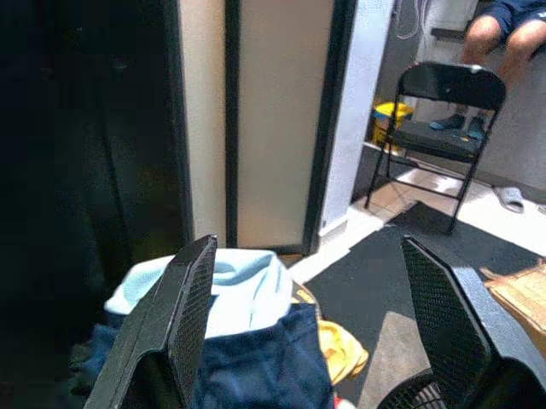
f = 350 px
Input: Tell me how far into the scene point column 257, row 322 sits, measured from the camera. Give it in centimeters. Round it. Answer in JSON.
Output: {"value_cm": 30}
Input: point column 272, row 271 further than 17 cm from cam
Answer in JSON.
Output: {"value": true}
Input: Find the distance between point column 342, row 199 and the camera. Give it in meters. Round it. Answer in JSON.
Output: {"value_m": 1.35}
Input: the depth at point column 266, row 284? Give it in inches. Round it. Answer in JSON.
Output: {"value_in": 13}
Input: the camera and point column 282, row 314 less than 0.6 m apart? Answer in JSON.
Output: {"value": true}
